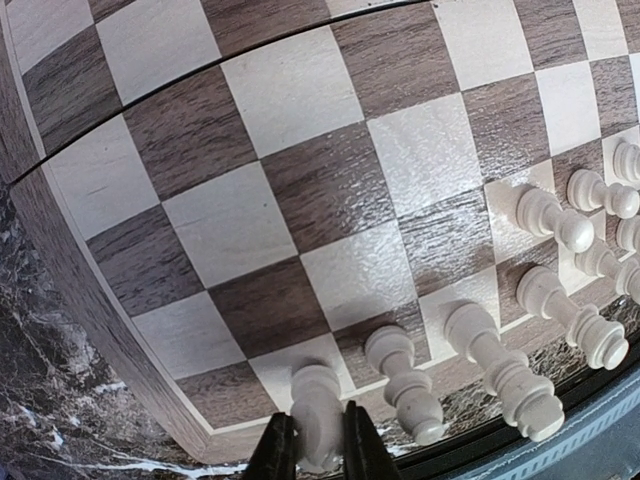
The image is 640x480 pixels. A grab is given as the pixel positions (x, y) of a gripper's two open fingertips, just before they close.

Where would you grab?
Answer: [[538, 175], [548, 248]]

